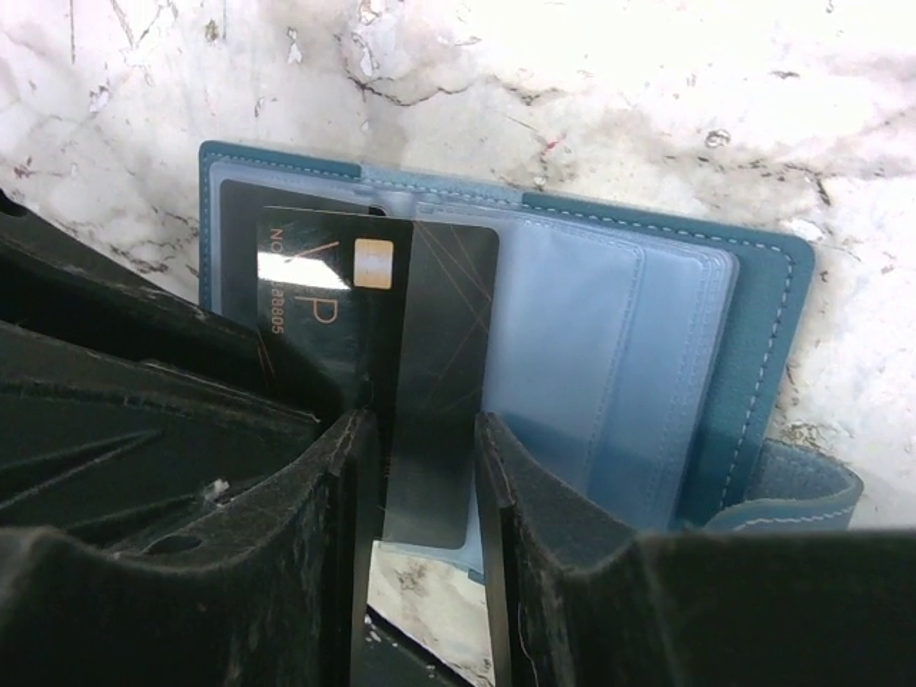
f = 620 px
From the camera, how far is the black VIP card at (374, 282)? ~14.2 centimetres
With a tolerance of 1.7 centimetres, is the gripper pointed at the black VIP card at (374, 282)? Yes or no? No
